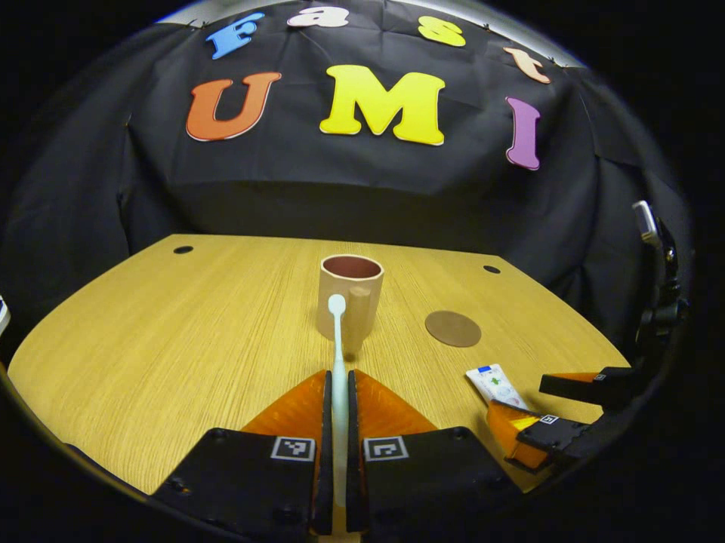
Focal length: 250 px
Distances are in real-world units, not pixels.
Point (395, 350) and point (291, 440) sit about 23 cm from each other.
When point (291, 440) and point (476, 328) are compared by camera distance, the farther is point (476, 328).
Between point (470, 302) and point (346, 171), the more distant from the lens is point (346, 171).
